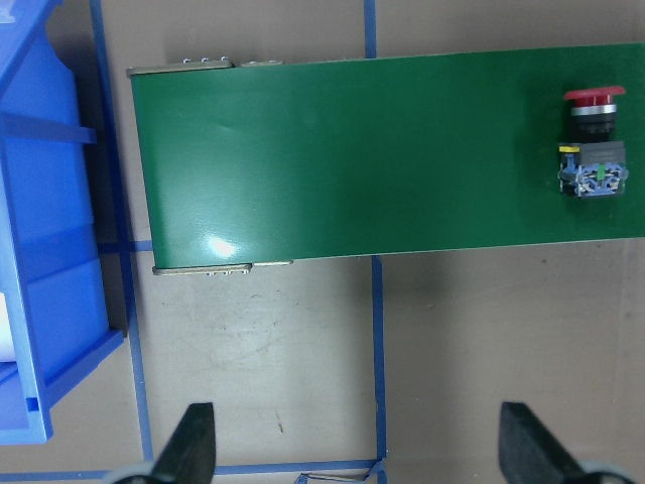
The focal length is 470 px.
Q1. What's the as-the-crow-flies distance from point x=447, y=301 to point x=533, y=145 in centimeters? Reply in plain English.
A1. Point x=447, y=301 and point x=533, y=145 sit about 16.6 centimetres from each other.

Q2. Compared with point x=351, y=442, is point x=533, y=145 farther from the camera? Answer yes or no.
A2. No.

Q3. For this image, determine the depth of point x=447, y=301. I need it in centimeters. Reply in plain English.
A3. The range from the camera to point x=447, y=301 is 45.3 centimetres.

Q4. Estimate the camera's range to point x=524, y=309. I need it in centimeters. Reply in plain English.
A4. Point x=524, y=309 is at a depth of 45.4 centimetres.

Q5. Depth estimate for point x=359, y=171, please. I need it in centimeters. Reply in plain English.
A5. From where the picture was taken, point x=359, y=171 is about 36.5 centimetres away.

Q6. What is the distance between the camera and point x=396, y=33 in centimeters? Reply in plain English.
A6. The camera sees point x=396, y=33 at a depth of 41.2 centimetres.

